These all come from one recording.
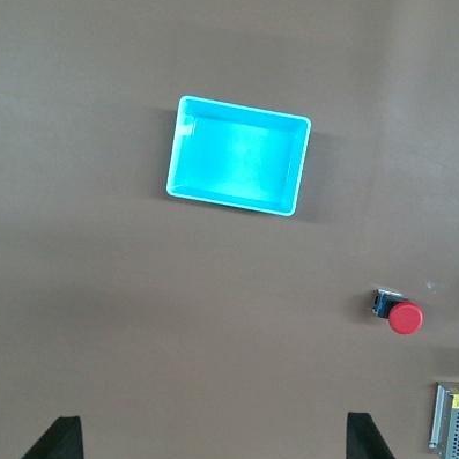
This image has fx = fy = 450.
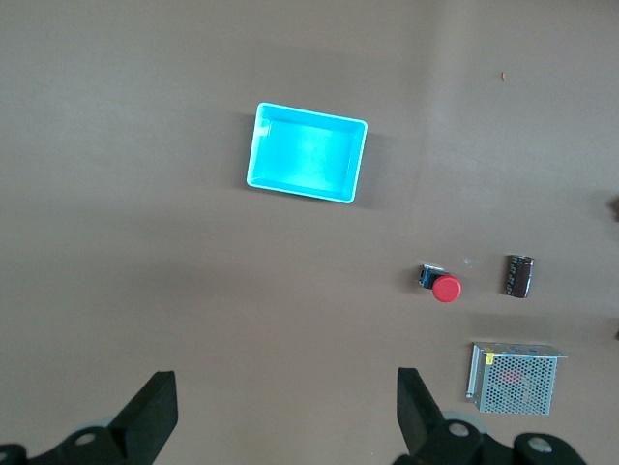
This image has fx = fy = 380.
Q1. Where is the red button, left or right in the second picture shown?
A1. right

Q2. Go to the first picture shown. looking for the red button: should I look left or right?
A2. right

